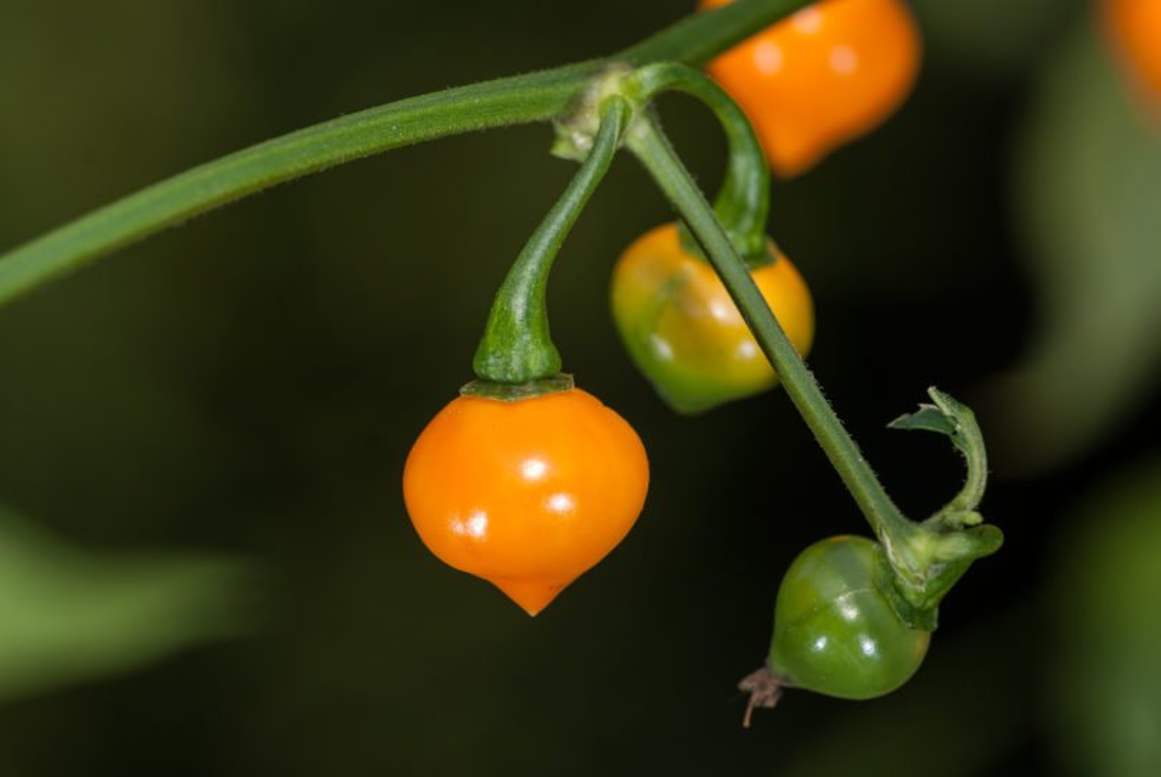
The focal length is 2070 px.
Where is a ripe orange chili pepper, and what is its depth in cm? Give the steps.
Pixel: (526, 489)
Opposite edges: (406, 501), (647, 478)
Span in the image = √((647 − 406)² + (501 − 478)²) = 242 px
True span ≈ 1.5 cm
Depth = focal length × true span / span in the image = 2070 × 1.5 / 242 = 12.8 cm
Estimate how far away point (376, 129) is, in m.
0.125
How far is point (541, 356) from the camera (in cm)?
13.0
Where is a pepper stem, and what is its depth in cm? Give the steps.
Pixel: (529, 271)
Opposite edges: (495, 380), (618, 96)
Span in the image = √((618 − 495)² + (380 − 96)²) = 309 px
True span ≈ 1.9 cm
Depth = focal length × true span / span in the image = 2070 × 1.9 / 309 = 12.7 cm
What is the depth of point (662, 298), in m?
0.149
